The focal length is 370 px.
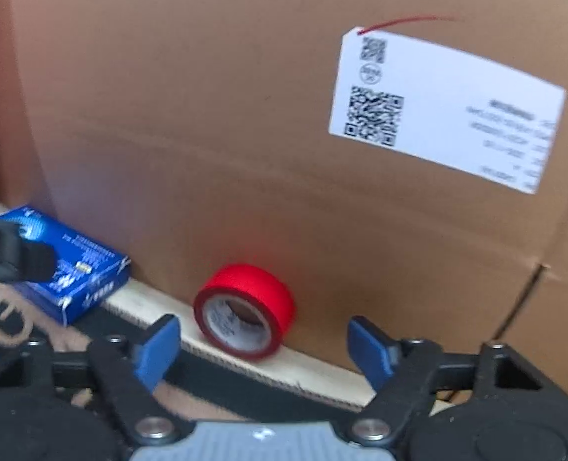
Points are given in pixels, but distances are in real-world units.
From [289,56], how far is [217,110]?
0.036m

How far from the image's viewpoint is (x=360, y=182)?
134mm

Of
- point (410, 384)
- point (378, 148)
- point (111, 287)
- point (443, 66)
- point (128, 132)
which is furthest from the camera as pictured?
point (111, 287)

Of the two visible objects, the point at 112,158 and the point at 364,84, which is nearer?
the point at 364,84

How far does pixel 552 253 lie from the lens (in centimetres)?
11.8

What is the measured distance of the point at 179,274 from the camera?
0.625 feet

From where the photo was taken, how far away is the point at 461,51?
10.0 centimetres

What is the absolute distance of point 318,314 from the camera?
171mm

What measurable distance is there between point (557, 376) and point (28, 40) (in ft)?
1.101

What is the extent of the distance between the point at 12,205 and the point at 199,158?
186 mm

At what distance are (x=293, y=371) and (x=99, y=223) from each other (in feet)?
0.445

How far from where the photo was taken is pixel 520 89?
3.87 inches

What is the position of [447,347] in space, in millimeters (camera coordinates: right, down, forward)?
(76, 53, 154)

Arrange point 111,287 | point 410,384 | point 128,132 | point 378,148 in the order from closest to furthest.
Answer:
point 410,384 → point 378,148 → point 128,132 → point 111,287

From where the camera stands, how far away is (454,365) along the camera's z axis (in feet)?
0.280

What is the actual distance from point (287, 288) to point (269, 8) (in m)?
0.118

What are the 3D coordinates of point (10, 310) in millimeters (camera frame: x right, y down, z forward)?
(-152, 44, 164)

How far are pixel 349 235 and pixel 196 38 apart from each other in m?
0.098

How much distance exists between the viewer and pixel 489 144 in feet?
0.364

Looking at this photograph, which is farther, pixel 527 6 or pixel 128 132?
pixel 128 132

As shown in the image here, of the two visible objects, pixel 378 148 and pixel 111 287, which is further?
pixel 111 287

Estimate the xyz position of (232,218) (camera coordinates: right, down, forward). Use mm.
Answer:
(-22, -5, 161)

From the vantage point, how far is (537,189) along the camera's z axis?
0.111 m
